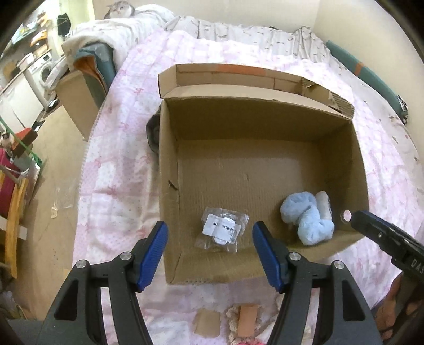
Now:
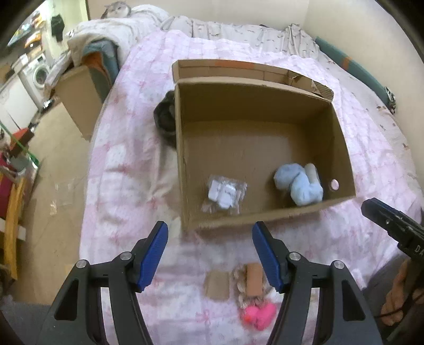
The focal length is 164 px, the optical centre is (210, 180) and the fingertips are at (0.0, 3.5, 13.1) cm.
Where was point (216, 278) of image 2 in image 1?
[207, 316]
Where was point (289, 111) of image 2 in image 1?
[303, 129]
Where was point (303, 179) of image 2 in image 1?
[313, 215]
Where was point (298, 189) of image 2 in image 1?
[307, 228]
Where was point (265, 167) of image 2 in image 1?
[271, 196]
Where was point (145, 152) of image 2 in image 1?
[136, 173]
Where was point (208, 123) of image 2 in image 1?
[206, 142]
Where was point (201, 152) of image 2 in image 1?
[197, 176]
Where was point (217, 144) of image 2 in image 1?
[217, 167]
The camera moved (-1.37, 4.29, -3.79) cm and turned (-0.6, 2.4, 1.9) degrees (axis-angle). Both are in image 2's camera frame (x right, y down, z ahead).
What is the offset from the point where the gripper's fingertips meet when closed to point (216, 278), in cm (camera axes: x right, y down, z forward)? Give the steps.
Same point in image 1: (207, 316)
Lens distortion: too large to triangulate
Depth by eye ≈ 20.2 cm
Right of the camera ≈ 0.9 cm
Down from the camera ≈ 13.8 cm
From the fingertips = (right, down, depth) - fingertips = (0.9, 13.8, 20.2) - (0.0, 3.5, 13.1) = (0.9, 10.3, 7.1) cm
Would closing now pinch that exact spot? no
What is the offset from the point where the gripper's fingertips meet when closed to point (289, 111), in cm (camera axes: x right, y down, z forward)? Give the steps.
Same point in image 1: (303, 129)
Lens distortion: too large to triangulate
Depth by eye ≈ 26.7 cm
Right of the camera ≈ 15.2 cm
Down from the camera ≈ -13.3 cm
From the fingertips = (right, down, depth) - fingertips = (15.2, -13.3, 26.7) - (0.0, 3.5, 13.1) = (15.2, -16.8, 13.6) cm
Would closing now pinch that exact spot? no
